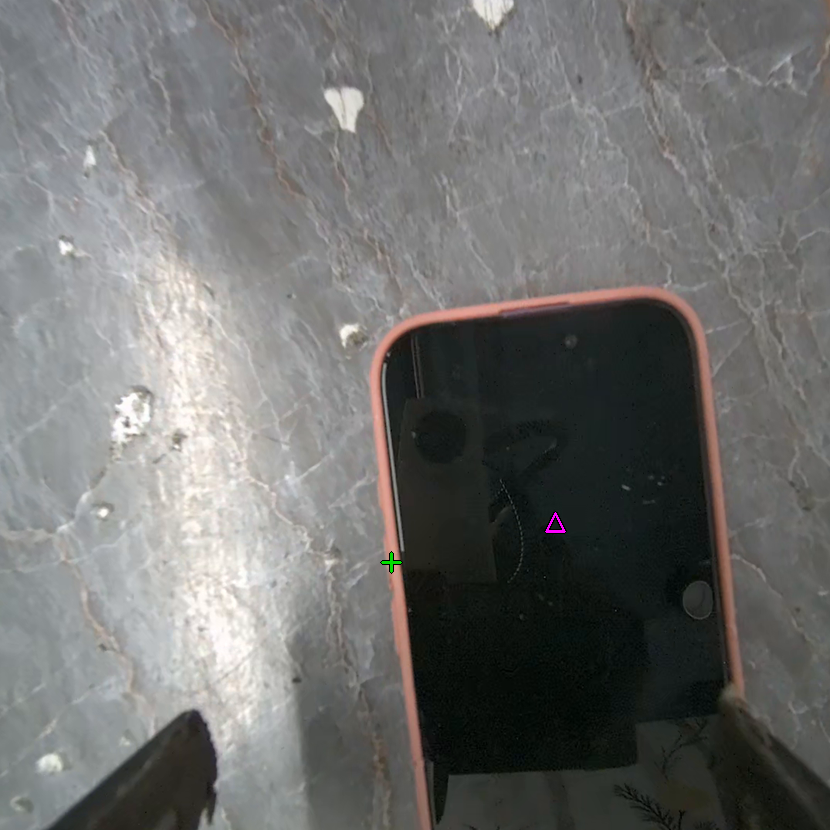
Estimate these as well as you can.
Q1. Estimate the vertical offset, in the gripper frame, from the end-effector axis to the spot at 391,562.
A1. up by 1.3cm

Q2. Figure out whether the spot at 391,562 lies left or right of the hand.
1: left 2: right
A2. 1

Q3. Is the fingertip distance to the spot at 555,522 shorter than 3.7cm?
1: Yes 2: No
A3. 2

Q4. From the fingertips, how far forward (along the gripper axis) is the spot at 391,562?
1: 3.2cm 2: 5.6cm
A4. 1

